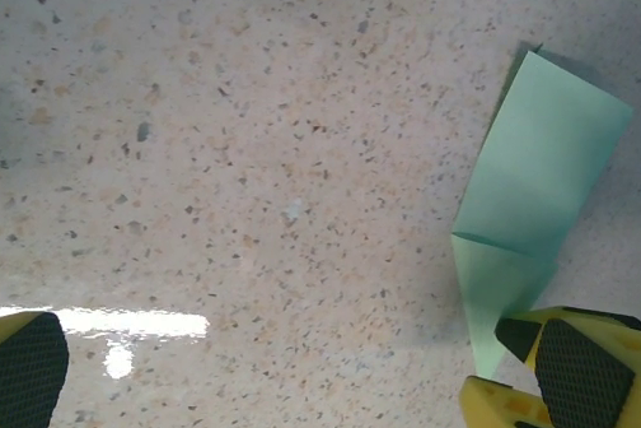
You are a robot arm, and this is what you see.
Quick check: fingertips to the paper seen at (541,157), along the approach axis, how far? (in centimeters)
18.0 centimeters
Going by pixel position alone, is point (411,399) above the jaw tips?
no
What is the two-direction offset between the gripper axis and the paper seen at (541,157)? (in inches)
right by 5.3 inches and down by 2.1 inches
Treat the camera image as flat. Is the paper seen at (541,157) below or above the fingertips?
above
